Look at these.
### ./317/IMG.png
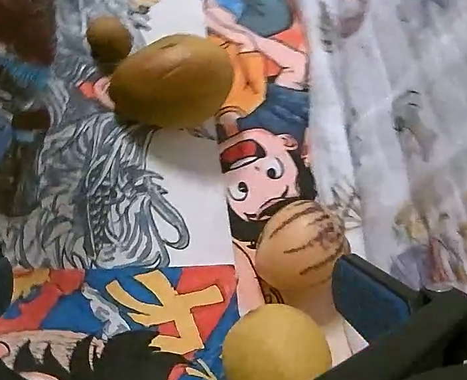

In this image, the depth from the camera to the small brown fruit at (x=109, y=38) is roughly 28 cm.
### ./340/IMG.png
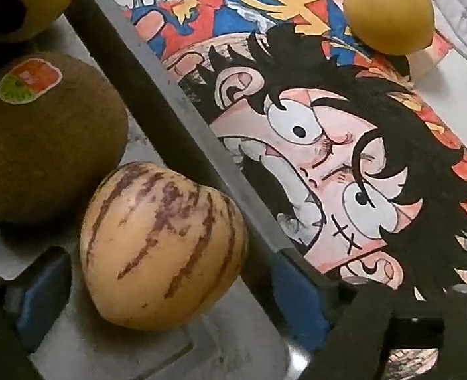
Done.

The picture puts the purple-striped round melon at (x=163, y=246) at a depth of 14 cm.
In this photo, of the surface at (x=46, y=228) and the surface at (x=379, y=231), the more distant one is the surface at (x=379, y=231).
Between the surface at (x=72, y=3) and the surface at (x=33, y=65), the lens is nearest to the surface at (x=33, y=65).
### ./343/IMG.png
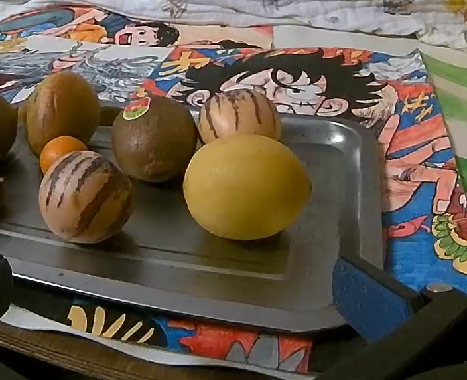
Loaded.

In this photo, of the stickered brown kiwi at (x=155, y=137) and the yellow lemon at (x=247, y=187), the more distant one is the stickered brown kiwi.
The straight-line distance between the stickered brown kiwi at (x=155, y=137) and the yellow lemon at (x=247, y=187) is 9 cm.
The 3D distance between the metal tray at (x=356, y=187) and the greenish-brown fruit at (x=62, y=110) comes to 20 cm.
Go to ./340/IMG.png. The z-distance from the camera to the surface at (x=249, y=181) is 21 cm.
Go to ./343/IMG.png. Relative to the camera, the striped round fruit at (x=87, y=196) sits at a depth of 24 cm.
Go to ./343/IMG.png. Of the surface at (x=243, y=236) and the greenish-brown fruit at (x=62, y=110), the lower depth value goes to the surface at (x=243, y=236).
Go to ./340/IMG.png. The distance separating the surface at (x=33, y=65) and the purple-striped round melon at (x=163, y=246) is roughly 7 cm.
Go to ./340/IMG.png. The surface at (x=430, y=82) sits 32 cm from the camera.
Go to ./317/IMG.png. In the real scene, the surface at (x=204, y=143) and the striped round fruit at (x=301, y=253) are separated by 10 cm, point to point.
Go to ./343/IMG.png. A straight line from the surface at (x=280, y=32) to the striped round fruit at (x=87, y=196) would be 40 cm long.
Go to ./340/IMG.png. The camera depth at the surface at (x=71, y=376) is 15 cm.
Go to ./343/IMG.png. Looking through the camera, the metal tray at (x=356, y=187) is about 29 cm away.
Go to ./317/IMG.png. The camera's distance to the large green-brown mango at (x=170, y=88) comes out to 27 cm.
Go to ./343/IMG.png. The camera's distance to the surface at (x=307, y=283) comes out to 24 cm.
